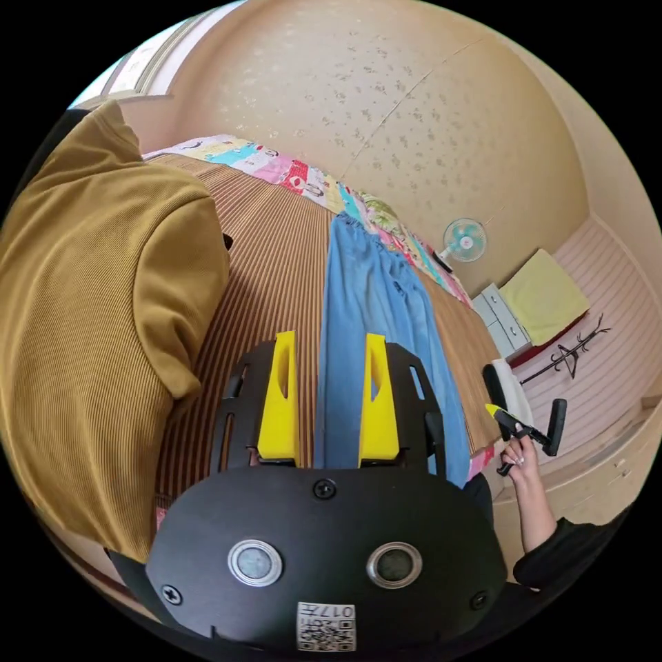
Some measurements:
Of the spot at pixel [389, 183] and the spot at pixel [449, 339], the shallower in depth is the spot at pixel [449, 339].
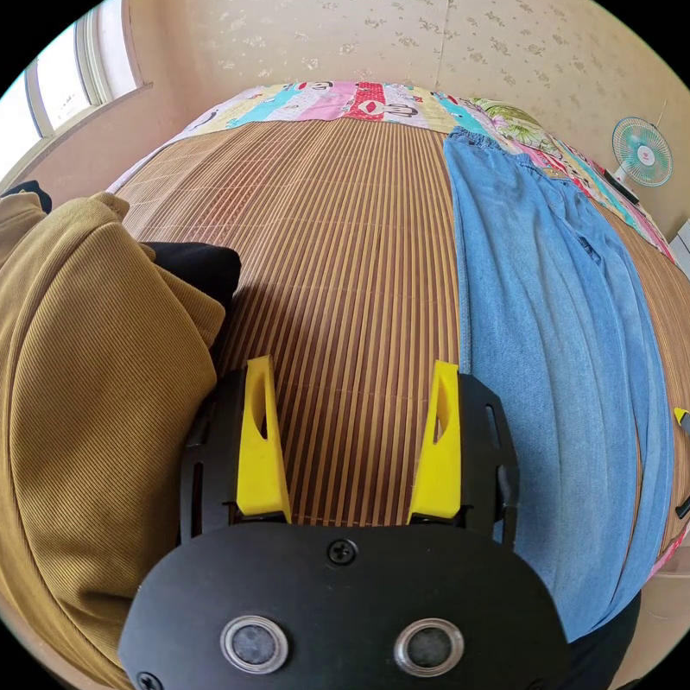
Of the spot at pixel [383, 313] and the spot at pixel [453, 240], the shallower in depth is the spot at pixel [383, 313].
